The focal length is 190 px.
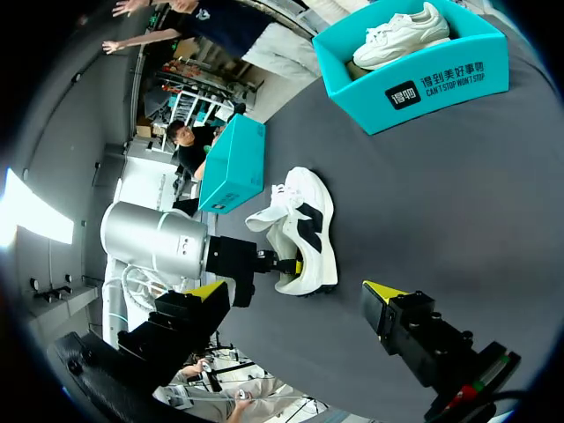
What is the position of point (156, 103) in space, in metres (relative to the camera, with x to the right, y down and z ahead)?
(-2.395, -1.951, 2.040)

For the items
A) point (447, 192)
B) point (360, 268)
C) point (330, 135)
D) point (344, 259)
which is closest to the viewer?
point (447, 192)

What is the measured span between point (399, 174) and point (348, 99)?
160mm

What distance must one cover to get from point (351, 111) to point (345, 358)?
492mm

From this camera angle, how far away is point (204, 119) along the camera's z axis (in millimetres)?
3051

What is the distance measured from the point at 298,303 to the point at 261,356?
0.325 metres

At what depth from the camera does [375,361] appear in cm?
25.4

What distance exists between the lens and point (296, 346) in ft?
1.345

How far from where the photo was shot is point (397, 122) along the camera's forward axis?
0.288 m

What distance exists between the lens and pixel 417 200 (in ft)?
0.862

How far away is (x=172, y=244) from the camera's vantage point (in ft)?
0.713

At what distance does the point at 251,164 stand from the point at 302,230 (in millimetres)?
377

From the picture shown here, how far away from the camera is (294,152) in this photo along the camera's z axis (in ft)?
1.724

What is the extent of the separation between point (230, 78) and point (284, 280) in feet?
12.805

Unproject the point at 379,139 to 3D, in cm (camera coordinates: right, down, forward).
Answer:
(17.0, -15.7, 32.6)

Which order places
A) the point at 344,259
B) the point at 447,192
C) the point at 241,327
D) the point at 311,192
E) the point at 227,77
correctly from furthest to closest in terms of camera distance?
the point at 227,77 → the point at 241,327 → the point at 311,192 → the point at 344,259 → the point at 447,192

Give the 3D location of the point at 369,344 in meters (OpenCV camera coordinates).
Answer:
(0.143, 0.246, 0.276)

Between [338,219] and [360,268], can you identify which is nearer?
[360,268]

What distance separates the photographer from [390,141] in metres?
0.306

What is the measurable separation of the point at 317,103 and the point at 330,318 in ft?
1.885

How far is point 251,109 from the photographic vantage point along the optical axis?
114.41 inches

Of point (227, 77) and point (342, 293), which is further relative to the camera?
point (227, 77)

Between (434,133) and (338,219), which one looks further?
(338,219)
